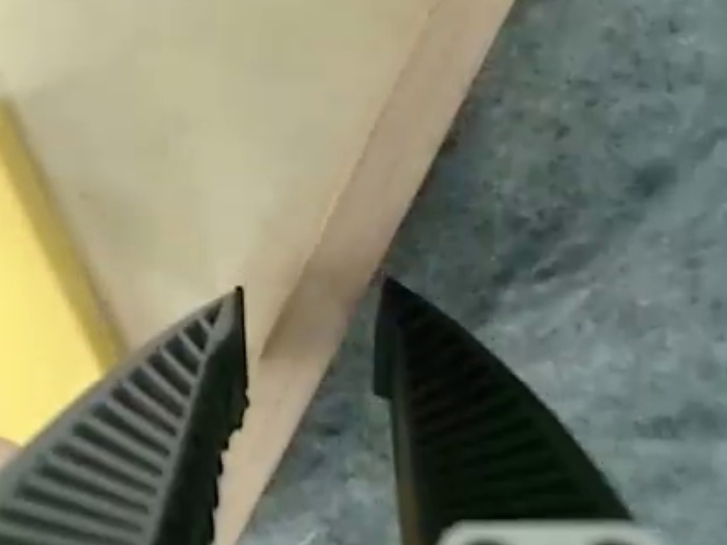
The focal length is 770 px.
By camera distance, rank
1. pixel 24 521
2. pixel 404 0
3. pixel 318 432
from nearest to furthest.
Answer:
1. pixel 24 521
2. pixel 404 0
3. pixel 318 432

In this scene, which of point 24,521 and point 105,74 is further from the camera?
point 105,74

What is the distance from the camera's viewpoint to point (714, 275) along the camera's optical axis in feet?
0.446

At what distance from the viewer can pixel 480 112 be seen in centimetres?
12.6

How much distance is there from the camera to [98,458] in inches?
3.52

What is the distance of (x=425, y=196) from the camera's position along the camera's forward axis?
5.12 inches

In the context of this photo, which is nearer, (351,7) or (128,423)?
(128,423)

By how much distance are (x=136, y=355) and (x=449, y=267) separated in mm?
55

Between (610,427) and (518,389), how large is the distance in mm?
48

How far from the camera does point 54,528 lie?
0.263ft

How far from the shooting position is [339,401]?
5.57 inches

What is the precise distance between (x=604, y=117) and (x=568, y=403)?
0.050 meters

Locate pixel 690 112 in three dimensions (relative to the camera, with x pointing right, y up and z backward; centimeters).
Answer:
(5.3, 2.6, -12.8)

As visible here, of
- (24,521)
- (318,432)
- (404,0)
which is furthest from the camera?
(318,432)

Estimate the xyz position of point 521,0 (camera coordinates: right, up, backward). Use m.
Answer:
(0.025, 0.043, -0.121)

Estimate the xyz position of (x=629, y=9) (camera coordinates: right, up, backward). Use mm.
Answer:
(42, 42, -123)

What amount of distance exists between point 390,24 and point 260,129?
2.6 centimetres

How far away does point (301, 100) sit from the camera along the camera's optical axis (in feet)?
0.401

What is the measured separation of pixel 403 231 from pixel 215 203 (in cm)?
3.2

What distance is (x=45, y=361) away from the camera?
12.8 centimetres

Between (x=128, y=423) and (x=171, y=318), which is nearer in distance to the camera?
(x=128, y=423)

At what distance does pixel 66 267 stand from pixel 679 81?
0.104 meters

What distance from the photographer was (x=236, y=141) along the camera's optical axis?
4.87 inches
